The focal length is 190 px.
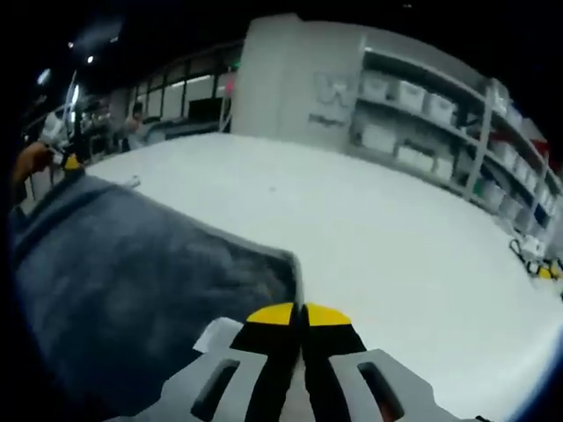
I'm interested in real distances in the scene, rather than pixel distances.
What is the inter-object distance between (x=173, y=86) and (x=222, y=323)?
16.818 feet

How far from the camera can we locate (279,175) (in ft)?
1.21

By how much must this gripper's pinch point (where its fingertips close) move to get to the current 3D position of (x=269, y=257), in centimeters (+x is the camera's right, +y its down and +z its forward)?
(-3.1, -2.3, 2.7)

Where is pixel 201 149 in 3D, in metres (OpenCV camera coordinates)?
(-0.292, -0.221, 0.515)

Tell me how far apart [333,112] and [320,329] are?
251.2 centimetres

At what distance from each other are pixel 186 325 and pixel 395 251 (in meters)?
0.22

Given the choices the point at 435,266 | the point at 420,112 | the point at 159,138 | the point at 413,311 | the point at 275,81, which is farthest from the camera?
the point at 275,81

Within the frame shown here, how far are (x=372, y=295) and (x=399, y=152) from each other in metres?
2.09

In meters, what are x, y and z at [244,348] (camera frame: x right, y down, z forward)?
(-0.021, 0.055, 0.064)

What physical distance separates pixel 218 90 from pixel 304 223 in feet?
12.88

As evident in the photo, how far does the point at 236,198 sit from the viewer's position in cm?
25.6

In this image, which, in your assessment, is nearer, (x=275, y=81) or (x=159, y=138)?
(x=159, y=138)

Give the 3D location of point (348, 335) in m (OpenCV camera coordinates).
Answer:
(0.026, 0.056, 0.074)

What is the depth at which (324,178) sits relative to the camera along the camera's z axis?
40.0 cm

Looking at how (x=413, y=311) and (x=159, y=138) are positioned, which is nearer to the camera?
(x=413, y=311)

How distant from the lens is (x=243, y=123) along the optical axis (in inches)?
94.31

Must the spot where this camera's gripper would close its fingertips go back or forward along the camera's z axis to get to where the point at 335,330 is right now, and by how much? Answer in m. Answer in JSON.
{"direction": "back", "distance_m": 0.048}

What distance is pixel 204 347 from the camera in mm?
77

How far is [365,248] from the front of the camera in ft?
0.64

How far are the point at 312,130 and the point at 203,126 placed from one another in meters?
1.49

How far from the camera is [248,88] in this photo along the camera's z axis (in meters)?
2.11

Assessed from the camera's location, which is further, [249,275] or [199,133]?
[199,133]

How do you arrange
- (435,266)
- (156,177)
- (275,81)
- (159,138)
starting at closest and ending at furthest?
1. (435,266)
2. (156,177)
3. (159,138)
4. (275,81)

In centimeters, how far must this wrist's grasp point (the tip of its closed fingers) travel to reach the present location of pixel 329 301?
1.7

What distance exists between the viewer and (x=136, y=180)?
257 mm

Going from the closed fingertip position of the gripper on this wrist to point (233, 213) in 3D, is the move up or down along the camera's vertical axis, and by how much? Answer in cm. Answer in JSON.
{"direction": "up", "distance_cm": 6.3}

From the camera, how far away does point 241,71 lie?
1.98 meters
